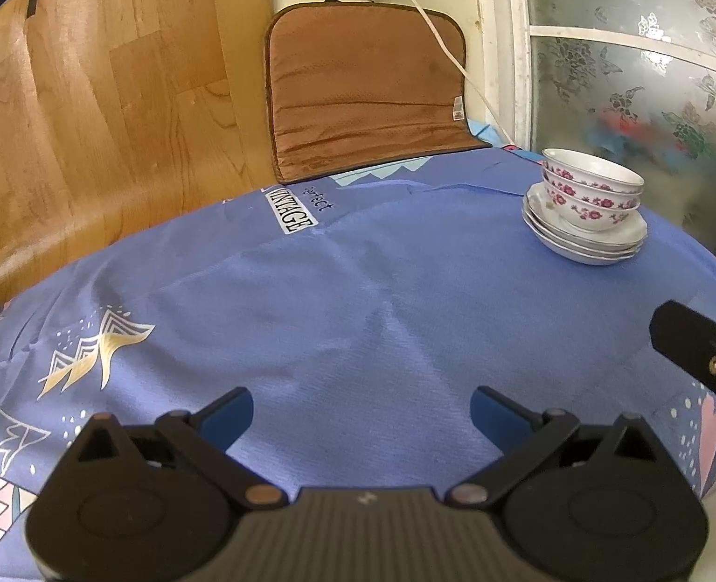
How much is the distance from the spot at [204, 510] to the spot at [605, 356]? In inches, please. Digits only.
8.7
How much is the distance from the spot at [512, 147] to the spot at [221, 73]? In inches, please. Digits only.
19.4
How much is the distance from the spot at [214, 338] to the spot at [201, 355]? In inches, please. Digits only.
0.7
Does the gap between the lens and the spot at [204, 510] exceed 0.8 in? (Y/N)
Y
Which one's nearer, the spot at [221, 73] or the spot at [512, 147]?
spot at [221, 73]
Find the depth of the spot at [201, 355]. In inches, please. Digits only.
8.4
